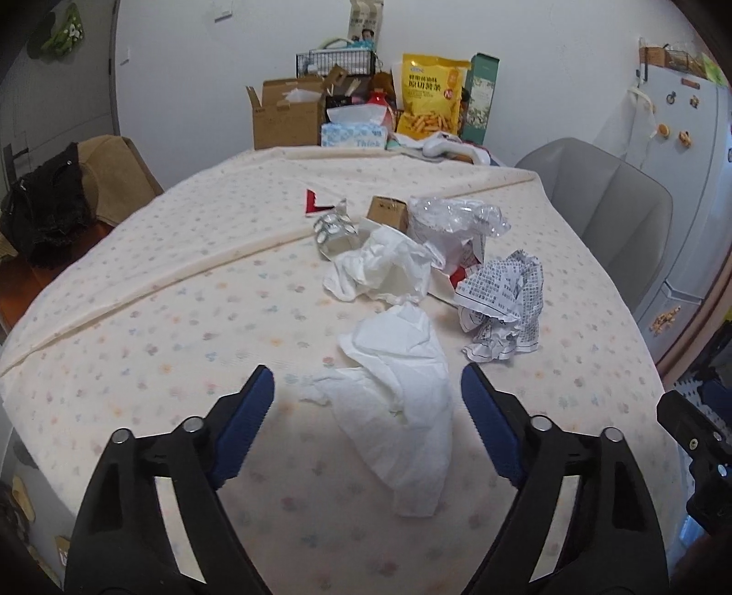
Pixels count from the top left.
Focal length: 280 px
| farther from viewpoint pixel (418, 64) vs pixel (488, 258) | pixel (418, 64) |
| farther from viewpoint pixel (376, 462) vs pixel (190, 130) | pixel (190, 130) |
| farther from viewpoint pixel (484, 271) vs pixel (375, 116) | pixel (375, 116) |
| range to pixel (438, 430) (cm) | 13 |
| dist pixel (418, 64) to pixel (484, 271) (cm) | 82 |
